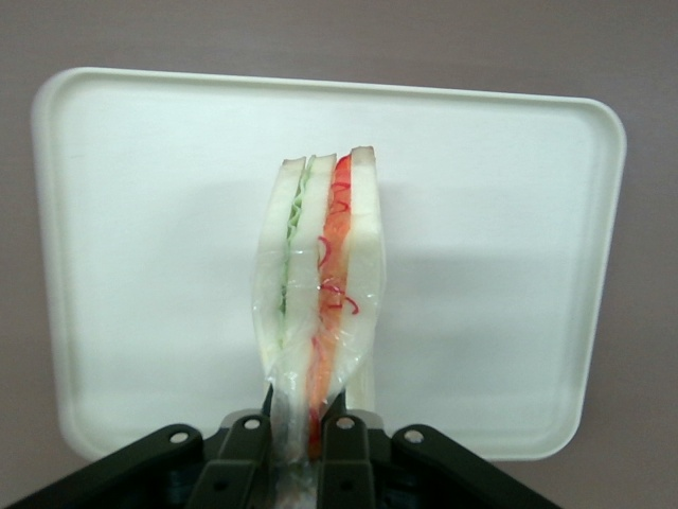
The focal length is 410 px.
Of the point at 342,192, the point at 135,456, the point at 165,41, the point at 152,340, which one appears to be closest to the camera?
the point at 135,456

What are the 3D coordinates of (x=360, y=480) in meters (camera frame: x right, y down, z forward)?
(0.004, 0.047, 0.087)

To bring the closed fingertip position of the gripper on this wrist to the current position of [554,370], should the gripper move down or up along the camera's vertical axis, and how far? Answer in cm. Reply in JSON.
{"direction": "down", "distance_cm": 3.3}

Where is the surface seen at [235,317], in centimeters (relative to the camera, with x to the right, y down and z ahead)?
(-7.4, 4.0, 28.7)

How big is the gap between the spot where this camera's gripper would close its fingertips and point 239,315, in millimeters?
138

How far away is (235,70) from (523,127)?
0.196 metres

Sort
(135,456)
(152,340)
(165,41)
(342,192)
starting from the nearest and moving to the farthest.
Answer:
(135,456) < (342,192) < (165,41) < (152,340)

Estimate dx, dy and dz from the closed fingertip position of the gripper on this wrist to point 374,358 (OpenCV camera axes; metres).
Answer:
(0.036, 0.020, 0.139)

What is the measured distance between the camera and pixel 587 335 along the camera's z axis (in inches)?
12.30

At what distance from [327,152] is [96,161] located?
5.85 inches

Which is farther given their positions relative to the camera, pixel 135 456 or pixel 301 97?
pixel 301 97

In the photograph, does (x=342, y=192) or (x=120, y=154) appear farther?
(x=120, y=154)

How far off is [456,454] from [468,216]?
0.212m

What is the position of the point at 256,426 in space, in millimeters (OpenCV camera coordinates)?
(-24, 47, 115)

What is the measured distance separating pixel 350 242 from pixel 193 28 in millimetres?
202

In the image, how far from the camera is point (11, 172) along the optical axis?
0.262 m

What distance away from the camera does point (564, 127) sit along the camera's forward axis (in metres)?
0.283

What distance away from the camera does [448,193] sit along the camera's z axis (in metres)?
0.285

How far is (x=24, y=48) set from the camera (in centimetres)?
25.0

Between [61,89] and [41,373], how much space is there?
0.631 feet

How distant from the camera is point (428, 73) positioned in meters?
0.270

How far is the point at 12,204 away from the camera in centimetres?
26.6

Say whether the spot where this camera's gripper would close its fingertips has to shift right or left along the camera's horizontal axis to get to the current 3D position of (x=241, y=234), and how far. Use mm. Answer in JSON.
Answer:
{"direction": "left", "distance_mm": 56}

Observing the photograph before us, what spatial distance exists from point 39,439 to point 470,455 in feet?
1.072

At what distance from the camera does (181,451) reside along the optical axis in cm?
10.4

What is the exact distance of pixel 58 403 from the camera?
291 mm

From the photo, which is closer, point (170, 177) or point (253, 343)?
point (170, 177)
